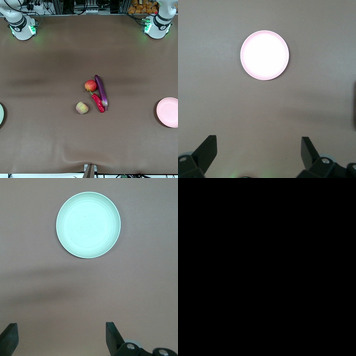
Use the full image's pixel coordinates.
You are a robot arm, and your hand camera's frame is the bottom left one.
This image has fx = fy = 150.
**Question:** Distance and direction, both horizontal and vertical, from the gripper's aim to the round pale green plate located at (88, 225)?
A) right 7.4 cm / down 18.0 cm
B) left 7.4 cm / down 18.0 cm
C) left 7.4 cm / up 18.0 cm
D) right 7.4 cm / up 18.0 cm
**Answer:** D

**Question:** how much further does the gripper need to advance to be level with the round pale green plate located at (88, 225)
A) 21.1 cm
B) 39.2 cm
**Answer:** B

